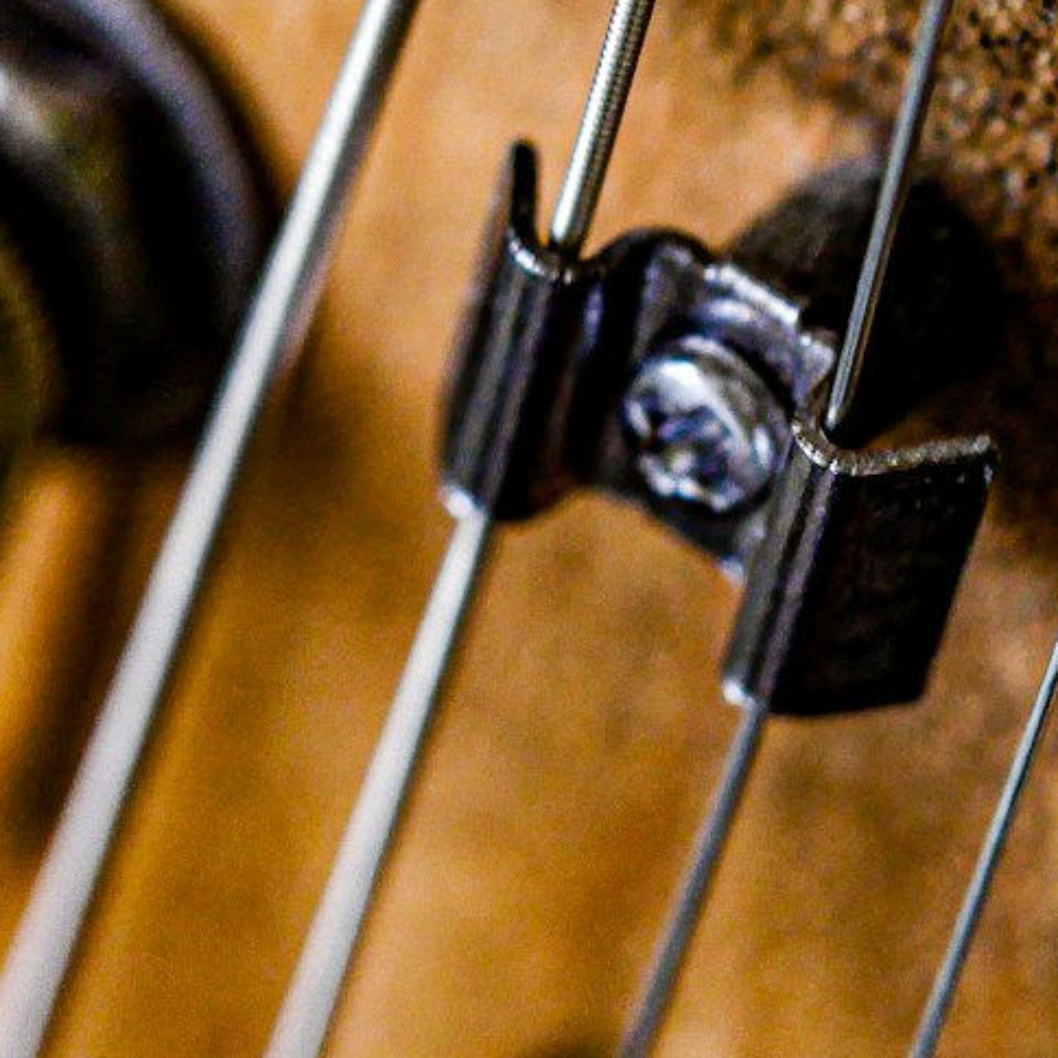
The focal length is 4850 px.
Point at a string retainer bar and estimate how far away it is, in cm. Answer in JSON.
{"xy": [739, 420], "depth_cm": 10.3}
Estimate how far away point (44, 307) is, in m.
0.120
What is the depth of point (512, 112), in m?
0.113
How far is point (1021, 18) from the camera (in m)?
0.103
